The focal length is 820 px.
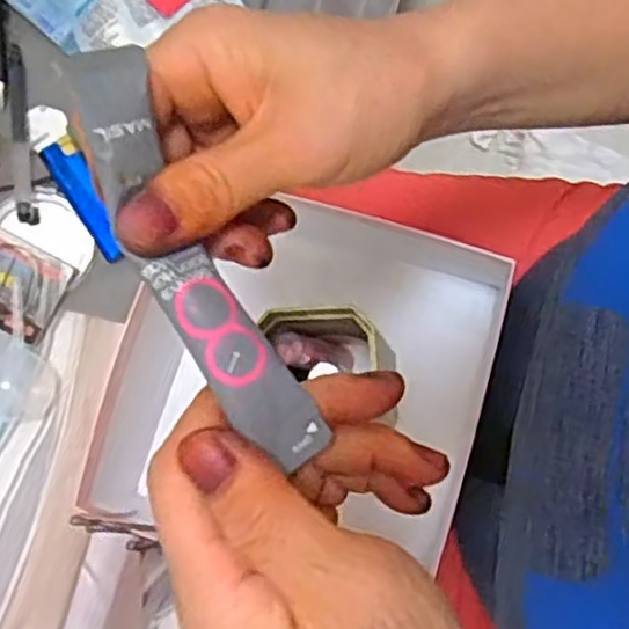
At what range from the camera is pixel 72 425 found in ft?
1.712

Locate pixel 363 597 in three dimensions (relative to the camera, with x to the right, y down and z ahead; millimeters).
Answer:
(13, 70, 218)

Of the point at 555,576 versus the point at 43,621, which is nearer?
the point at 555,576

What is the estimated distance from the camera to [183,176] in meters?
0.239

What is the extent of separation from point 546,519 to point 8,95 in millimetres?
424

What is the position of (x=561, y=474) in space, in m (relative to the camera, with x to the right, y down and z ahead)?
(0.092, 0.059, 0.307)

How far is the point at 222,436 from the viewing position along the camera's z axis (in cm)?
23.2

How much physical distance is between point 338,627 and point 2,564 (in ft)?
1.186

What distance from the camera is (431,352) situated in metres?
0.531

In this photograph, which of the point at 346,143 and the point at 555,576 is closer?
the point at 346,143

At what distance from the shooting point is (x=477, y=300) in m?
0.531

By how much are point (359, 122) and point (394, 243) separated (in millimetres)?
300

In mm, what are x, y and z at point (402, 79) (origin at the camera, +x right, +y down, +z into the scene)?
(28, -74, 250)

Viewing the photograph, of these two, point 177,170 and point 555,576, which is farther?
point 555,576

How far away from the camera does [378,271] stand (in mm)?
540

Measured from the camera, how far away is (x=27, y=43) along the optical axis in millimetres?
535

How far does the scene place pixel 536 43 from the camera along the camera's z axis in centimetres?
28.6

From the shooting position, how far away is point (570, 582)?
0.963 ft

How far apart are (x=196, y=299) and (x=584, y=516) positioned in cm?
15.8

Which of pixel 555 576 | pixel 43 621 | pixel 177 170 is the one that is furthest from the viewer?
pixel 43 621

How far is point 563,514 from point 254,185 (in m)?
0.166

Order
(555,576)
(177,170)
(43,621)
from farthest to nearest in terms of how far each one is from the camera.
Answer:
1. (43,621)
2. (555,576)
3. (177,170)

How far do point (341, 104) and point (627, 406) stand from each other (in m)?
0.145
